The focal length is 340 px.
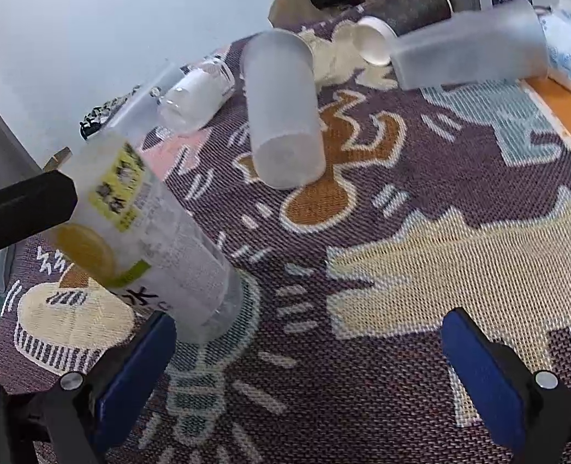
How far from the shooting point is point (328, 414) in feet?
0.498

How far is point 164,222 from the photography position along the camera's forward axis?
150 millimetres

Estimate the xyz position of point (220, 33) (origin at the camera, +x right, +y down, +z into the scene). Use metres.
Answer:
(-0.375, -1.090, 1.595)

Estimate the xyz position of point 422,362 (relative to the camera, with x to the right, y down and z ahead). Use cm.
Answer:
(6.7, 6.6, 14.9)

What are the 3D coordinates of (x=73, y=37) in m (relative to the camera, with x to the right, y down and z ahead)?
(-1.381, -1.205, 1.554)

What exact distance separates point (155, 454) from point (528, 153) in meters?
0.330

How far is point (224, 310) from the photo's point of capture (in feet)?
0.629

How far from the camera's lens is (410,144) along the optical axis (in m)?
0.253

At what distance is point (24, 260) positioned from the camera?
0.369 m

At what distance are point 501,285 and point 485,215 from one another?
0.165 ft

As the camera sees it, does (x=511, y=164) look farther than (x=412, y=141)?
No

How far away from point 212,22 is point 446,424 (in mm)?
1939

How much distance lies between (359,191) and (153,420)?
0.712ft

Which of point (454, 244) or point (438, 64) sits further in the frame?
point (438, 64)

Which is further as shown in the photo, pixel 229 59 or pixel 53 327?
pixel 229 59

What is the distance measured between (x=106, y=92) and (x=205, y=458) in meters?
2.338

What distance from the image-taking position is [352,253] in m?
0.209

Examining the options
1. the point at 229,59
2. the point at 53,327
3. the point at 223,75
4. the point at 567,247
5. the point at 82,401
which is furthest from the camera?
the point at 229,59

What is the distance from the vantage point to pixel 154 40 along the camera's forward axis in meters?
1.619

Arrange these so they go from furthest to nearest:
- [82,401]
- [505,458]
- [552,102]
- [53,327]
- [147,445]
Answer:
[53,327], [552,102], [147,445], [505,458], [82,401]

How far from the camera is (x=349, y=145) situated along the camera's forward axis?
28.0 centimetres

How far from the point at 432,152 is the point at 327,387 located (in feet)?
0.613

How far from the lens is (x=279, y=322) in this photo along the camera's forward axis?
0.198m
